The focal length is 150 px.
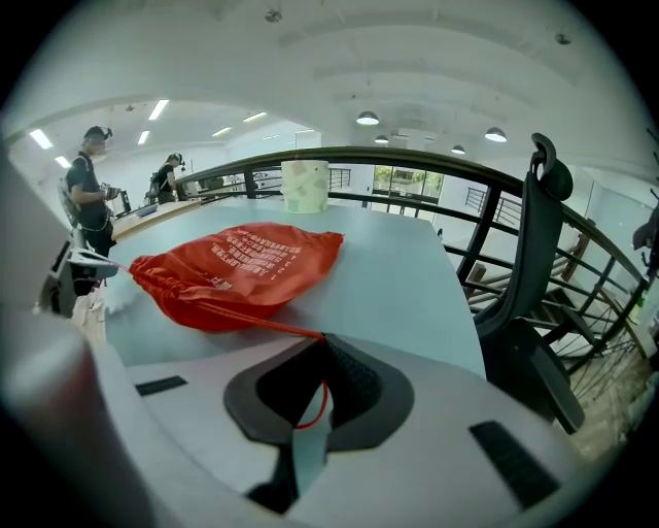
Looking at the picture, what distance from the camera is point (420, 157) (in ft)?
1.674

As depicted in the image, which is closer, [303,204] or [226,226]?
[226,226]

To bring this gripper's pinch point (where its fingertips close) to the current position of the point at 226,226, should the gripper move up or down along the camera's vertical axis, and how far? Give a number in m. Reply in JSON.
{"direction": "up", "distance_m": 0.155}

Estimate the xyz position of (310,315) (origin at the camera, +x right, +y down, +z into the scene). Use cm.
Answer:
(-2.0, 6.7, 17.7)

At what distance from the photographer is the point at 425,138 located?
4030mm

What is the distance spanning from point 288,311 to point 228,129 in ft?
22.692

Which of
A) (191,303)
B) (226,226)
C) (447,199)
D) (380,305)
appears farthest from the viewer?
(447,199)

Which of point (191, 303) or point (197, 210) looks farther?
point (197, 210)

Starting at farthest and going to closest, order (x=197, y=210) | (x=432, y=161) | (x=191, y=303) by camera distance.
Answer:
(x=197, y=210), (x=432, y=161), (x=191, y=303)

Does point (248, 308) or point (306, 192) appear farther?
point (306, 192)

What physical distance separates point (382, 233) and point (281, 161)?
0.725 m

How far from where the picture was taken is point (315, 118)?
11.349 ft

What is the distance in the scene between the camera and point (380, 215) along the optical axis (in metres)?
0.557

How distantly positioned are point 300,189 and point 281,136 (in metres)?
5.724

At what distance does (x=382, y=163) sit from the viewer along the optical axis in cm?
59.4

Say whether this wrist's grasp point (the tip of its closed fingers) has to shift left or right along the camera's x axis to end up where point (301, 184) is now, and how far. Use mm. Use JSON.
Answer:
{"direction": "left", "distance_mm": 81}

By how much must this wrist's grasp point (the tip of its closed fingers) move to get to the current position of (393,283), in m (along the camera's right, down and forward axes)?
(0.111, -0.014, 0.122)

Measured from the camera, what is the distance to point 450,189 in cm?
413.6

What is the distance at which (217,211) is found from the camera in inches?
24.32

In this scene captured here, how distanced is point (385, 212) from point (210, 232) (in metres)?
0.619

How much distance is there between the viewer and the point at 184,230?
16.82 inches

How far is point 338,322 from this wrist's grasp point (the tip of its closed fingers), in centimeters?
6.9

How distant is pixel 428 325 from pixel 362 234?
27.0 cm

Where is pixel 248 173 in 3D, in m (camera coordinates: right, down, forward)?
(-0.539, -0.580, 0.921)

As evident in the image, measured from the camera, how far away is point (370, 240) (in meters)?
0.358

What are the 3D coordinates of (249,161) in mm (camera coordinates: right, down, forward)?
(-500, -626, 845)

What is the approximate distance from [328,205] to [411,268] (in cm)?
48.9
